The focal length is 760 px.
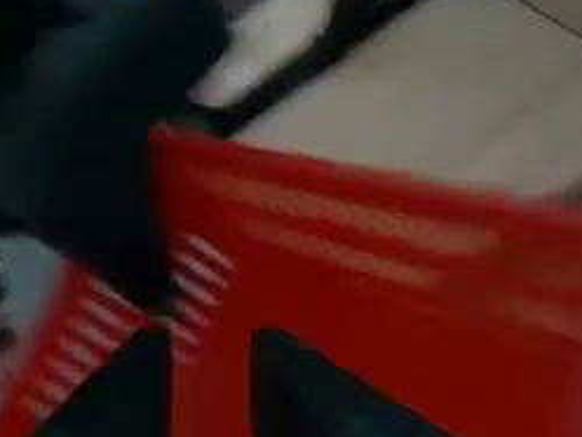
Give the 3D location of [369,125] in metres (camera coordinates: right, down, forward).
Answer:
(0.050, -0.062, 0.531)

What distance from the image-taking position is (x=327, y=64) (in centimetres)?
58.7

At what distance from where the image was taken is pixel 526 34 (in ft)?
1.712

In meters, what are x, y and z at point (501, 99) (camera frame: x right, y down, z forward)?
(0.125, -0.072, 0.497)

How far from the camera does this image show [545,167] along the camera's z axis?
1.496 feet

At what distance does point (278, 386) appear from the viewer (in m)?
0.090

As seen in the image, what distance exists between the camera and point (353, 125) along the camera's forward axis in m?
0.537

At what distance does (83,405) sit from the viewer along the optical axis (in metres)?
0.075

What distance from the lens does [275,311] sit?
16.6cm

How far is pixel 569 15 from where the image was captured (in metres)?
0.519

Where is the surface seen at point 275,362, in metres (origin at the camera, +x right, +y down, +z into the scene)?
(-0.002, 0.018, 0.093)

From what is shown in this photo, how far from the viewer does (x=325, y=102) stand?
561 millimetres
